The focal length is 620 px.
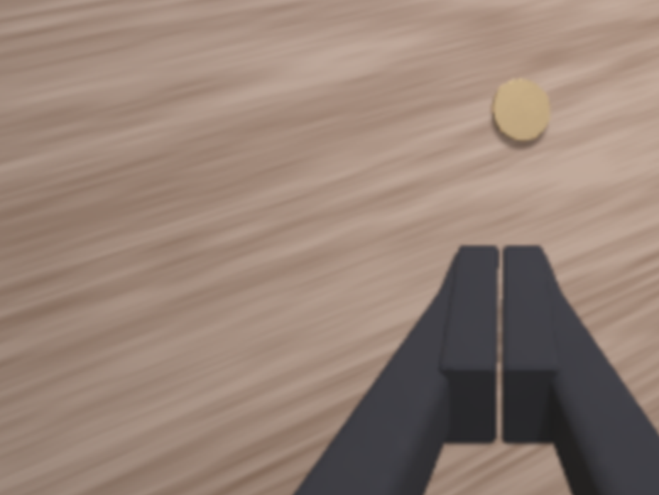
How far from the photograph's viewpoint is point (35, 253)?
17.9 cm

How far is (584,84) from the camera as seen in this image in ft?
0.599

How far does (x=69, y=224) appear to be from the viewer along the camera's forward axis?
0.178 metres

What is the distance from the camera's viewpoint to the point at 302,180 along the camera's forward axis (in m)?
0.180

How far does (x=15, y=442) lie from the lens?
0.601ft

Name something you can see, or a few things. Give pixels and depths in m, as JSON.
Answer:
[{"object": "coin", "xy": [520, 109], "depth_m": 0.180}]
